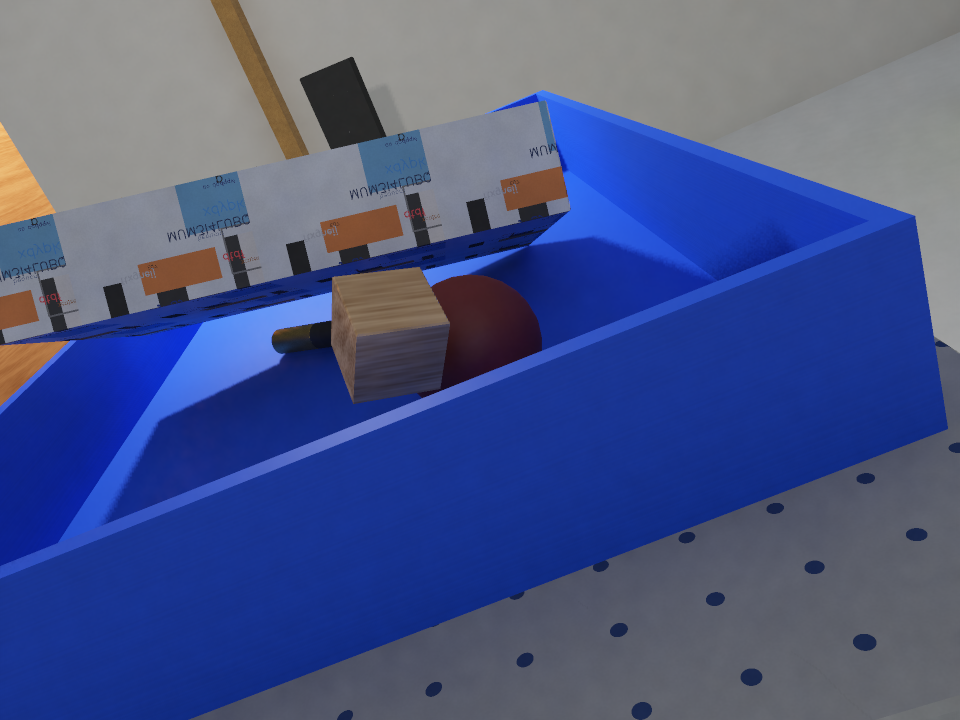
<question>Is the block at [388, 333] more in the foreground than the battery at [302, 337]?</question>
<answer>yes</answer>
<question>camera to the spot at [252, 495] distance pls
Roughly is fine.</question>
<answer>~24 cm</answer>
<question>How far does the camera sit from the box at [282, 230]? Roughly is fine.</question>
<answer>~39 cm</answer>
<question>What's the depth of the spot at [599, 295] in this frame? Roughly is fine.</question>
<answer>~45 cm</answer>
<question>How much distance lies between the box at [282, 230] and the block at [388, 333], point to point? Roughly is fine.</question>
<answer>~13 cm</answer>
<question>Please tell me whether the spot at [39, 441] or the spot at [49, 573] is farther from the camera.</question>
<answer>the spot at [39, 441]</answer>
<question>Figure out whether the spot at [479, 128] or the spot at [75, 411] is nearer the camera.</question>
<answer>the spot at [479, 128]</answer>
